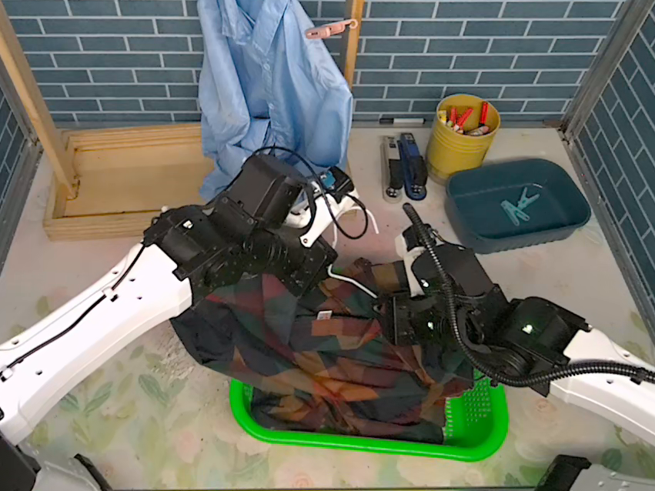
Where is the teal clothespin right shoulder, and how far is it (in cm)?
(516, 213), 107.7 cm
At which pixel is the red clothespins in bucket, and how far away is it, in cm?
(452, 116), 107.1 cm
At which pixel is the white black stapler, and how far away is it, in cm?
(396, 175), 108.0 cm
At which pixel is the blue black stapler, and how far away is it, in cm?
(414, 165), 110.9 cm
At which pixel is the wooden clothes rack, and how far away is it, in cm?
(106, 180), 113.6 cm
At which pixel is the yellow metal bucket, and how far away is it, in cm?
(463, 127), 109.0 cm
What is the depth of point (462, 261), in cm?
58.0
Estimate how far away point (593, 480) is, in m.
0.635
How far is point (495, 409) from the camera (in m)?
0.771
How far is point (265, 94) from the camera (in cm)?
95.2
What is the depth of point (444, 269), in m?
0.580
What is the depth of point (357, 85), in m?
1.190
